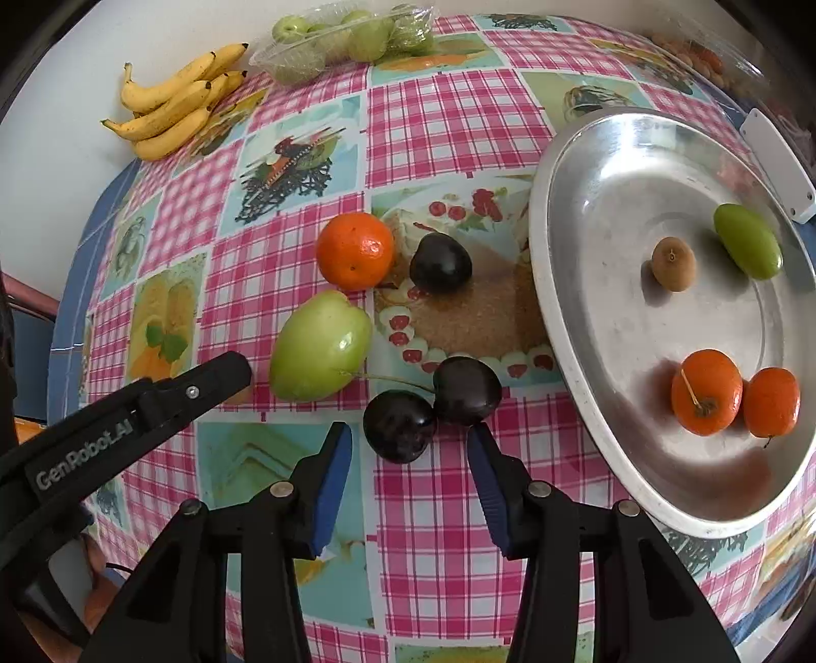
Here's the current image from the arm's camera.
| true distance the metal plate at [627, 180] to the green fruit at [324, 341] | 18.9 centimetres |
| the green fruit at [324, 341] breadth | 3.6 centimetres |
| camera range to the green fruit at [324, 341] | 11.9 centimetres |
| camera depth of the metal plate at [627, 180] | 13.0 centimetres |
